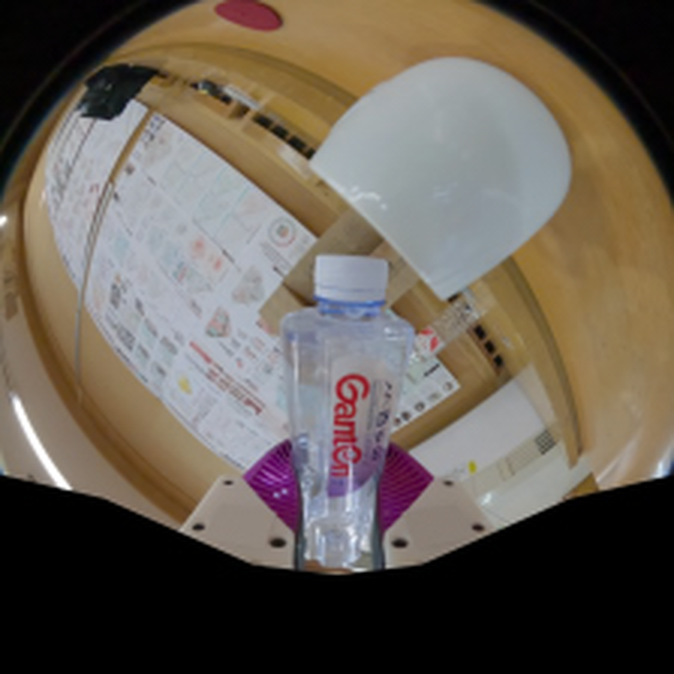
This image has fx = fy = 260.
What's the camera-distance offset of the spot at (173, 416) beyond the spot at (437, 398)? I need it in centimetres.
28.6
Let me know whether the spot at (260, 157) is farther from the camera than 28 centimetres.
Yes.
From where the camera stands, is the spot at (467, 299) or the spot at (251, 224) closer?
spot at (467, 299)
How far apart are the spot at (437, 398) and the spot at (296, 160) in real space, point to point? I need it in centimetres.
92.1
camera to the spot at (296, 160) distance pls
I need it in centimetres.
62.7
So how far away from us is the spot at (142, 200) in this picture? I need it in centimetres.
71.5
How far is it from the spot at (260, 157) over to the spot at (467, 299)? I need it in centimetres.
70.5
